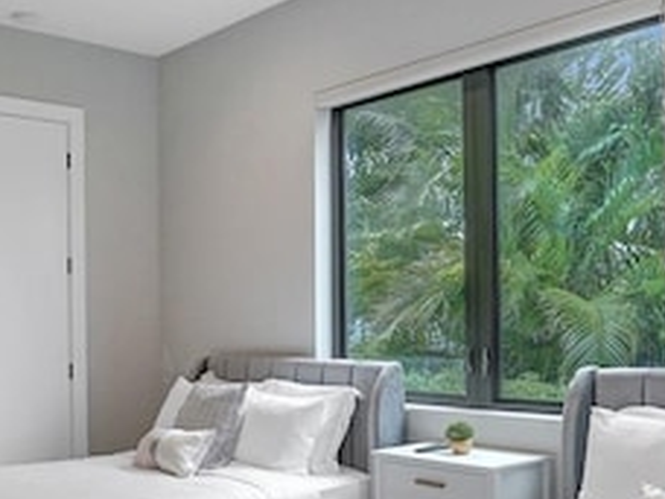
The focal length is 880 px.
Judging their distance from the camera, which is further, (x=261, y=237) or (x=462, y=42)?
(x=261, y=237)

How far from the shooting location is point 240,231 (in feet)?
15.8

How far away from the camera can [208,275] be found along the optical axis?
5.03 meters

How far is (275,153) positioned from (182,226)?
0.94 m

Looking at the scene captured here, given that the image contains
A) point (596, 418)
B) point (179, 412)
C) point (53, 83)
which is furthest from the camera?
point (53, 83)

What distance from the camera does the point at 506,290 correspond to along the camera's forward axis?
3.73 metres

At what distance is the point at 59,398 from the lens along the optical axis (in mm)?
4866

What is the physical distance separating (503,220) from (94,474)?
2047 millimetres

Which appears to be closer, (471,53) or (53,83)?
(471,53)

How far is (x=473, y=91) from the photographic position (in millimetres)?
3878

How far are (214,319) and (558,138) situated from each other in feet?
7.42

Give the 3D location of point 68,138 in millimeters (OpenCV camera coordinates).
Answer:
(-1528, -627, 5006)

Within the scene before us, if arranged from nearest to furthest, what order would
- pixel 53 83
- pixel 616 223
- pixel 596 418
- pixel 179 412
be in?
pixel 596 418 → pixel 616 223 → pixel 179 412 → pixel 53 83

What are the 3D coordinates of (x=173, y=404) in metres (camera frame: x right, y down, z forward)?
(-0.82, 0.80, 4.39)

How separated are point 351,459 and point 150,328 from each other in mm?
1985

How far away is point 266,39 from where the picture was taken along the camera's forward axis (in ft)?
15.5

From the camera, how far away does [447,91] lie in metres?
4.02

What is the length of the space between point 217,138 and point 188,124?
32cm

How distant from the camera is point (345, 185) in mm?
4486

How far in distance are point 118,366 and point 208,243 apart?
3.08 feet

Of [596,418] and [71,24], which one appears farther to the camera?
[71,24]

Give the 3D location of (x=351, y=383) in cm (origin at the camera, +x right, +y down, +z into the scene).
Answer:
(8, 61, 394)

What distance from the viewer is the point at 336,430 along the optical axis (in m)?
3.81
